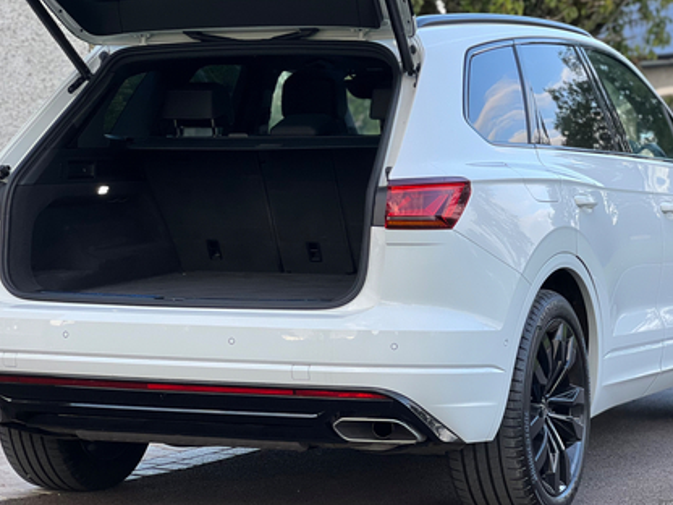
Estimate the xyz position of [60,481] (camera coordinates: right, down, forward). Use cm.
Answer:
(-108, 89, 540)

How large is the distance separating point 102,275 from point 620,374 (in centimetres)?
208

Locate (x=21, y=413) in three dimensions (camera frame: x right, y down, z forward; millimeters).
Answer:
(-1051, 538, 4616)

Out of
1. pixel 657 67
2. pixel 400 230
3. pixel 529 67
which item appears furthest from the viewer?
pixel 657 67

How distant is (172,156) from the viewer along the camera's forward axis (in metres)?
5.71

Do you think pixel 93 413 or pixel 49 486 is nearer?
pixel 93 413

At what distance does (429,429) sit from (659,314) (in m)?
1.95

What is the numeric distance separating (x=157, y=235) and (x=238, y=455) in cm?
117

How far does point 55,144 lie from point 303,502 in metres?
1.65

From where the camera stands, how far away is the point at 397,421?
416 centimetres

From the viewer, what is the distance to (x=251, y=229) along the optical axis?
5.69 m

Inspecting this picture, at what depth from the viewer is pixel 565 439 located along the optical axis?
16.3 feet

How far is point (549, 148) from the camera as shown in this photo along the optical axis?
5.03 metres

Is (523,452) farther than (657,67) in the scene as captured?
No

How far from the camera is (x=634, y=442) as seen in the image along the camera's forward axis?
6.48 meters

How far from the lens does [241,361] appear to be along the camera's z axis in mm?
4240

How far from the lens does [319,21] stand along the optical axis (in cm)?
475

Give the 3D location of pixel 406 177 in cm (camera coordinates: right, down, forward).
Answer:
(22, -23, 423)

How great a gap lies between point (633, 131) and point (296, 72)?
150 cm

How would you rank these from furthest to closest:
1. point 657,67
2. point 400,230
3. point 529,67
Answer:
1. point 657,67
2. point 529,67
3. point 400,230

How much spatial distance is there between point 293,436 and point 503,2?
11.4m

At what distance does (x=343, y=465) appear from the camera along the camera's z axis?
19.7 ft

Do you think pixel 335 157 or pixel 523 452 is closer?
pixel 523 452
